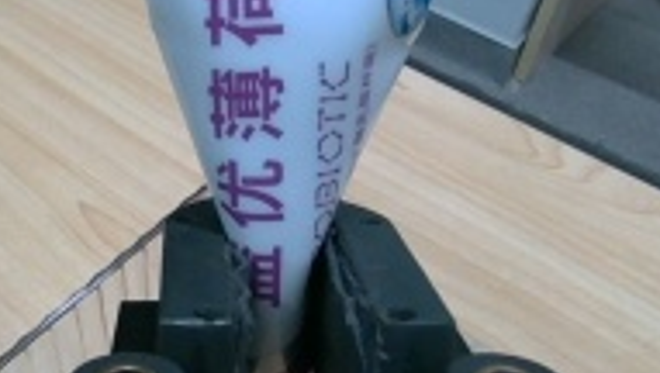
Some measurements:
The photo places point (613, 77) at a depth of 1479 mm.
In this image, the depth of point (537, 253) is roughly 322 mm.
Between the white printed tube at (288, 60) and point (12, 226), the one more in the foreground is the white printed tube at (288, 60).
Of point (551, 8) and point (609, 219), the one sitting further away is point (551, 8).
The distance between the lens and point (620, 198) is 354 mm.
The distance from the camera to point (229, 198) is 84 mm.
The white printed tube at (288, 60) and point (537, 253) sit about 265 mm from each other.
